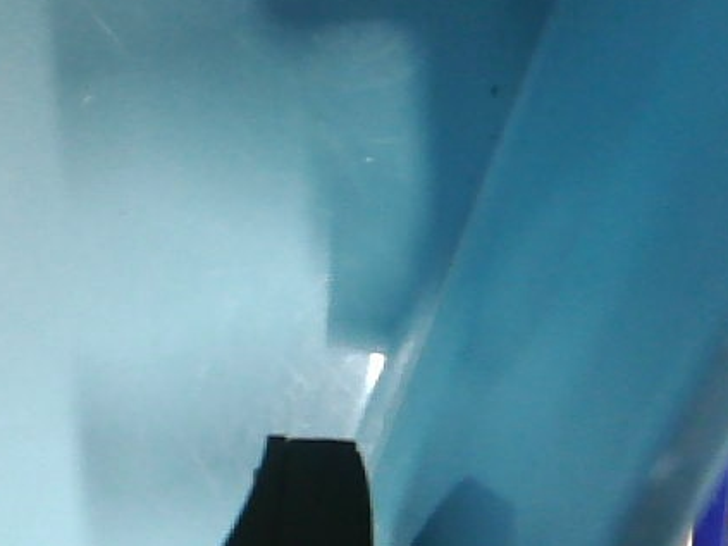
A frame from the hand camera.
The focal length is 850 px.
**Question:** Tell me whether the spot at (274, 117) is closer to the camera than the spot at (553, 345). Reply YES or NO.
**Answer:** NO.

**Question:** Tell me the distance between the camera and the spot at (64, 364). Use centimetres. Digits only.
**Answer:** 15.0

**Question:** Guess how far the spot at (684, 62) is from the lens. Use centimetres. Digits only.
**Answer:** 7.7

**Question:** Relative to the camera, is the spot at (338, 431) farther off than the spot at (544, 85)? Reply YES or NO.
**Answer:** YES.

